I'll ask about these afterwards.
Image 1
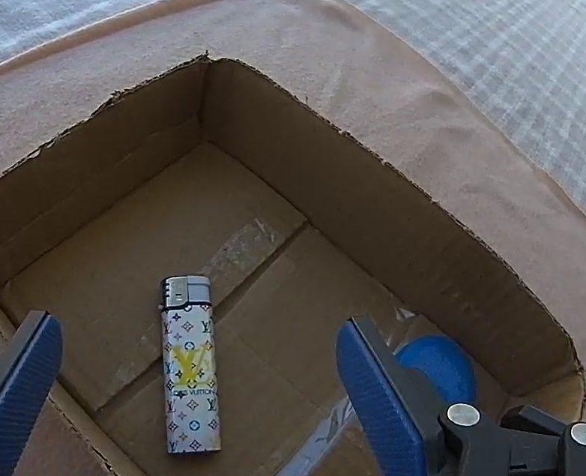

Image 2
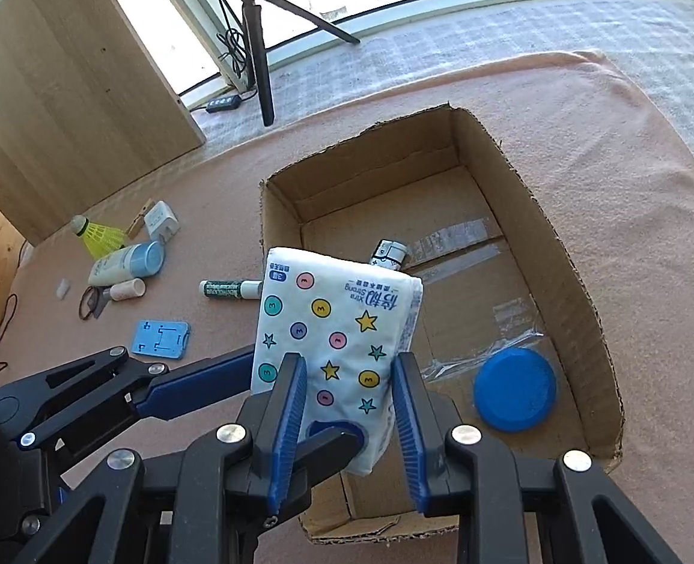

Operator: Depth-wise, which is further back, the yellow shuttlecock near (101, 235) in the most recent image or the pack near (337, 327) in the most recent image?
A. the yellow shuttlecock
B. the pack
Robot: A
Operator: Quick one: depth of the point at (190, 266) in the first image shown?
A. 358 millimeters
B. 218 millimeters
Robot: B
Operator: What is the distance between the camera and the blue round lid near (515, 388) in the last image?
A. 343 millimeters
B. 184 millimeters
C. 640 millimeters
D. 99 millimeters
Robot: B
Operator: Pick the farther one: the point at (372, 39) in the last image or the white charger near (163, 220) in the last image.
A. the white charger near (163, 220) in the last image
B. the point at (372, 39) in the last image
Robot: B
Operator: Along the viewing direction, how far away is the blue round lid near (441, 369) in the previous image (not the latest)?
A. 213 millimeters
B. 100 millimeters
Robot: A
